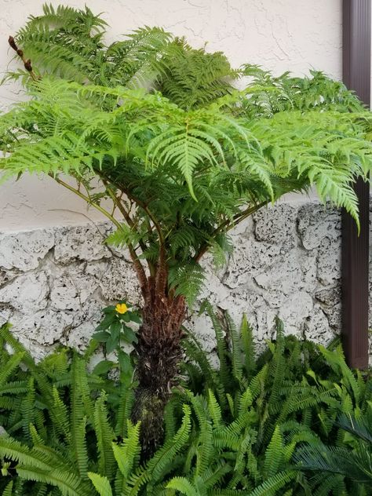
How far is the brown trunk fibers from where the picture was taken? Answer in feet. Format: JSON Answer: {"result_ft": 7.6}
Of the spot at pixel (300, 281) and the spot at pixel (158, 328), which is a longer way from the camera? Format: JSON Answer: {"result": "spot at pixel (300, 281)"}
Say the depth of the spot at pixel (103, 290). Answer in feet. Format: JSON Answer: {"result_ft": 9.0}
The brown trunk fibers at (157, 358) to the spot at pixel (300, 281), how far? Answer in feet. Format: JSON Answer: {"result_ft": 3.2}
